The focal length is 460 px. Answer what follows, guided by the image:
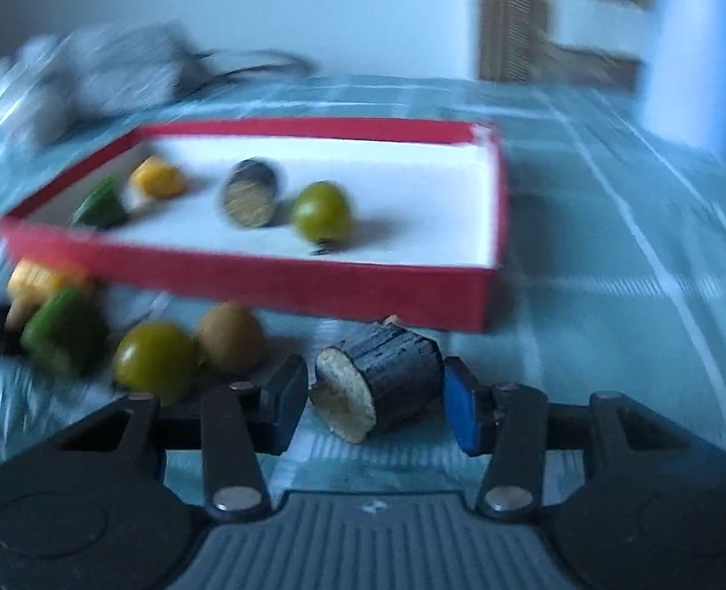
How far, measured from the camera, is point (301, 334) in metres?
0.203

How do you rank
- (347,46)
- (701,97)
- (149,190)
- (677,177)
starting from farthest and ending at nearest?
(347,46) > (701,97) > (677,177) > (149,190)

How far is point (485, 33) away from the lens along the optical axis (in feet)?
2.017

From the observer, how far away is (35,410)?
162 mm

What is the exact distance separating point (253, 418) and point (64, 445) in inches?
1.58

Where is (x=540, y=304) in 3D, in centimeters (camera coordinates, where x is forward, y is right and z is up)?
(21.2, 8.5, -0.6)

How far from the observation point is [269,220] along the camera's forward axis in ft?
0.927

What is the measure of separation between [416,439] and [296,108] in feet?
1.431

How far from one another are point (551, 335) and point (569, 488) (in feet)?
0.268

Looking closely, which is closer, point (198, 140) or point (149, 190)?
point (149, 190)

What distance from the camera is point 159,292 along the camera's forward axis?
22.7 centimetres

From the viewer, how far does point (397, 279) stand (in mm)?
184

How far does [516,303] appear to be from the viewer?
213 mm

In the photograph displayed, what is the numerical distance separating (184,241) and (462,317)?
175mm

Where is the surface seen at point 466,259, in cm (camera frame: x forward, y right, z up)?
(24.0, 5.5, 1.8)

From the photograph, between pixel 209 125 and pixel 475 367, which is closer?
pixel 475 367

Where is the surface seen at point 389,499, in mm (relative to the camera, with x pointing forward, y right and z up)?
(60, 4, -29)

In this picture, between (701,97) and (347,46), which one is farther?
(347,46)

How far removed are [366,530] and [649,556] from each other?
3.6 cm

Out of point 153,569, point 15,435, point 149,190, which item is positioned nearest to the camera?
point 153,569

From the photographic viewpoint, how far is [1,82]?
16.28 inches

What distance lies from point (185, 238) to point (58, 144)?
386mm

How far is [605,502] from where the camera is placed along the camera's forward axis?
0.053 m
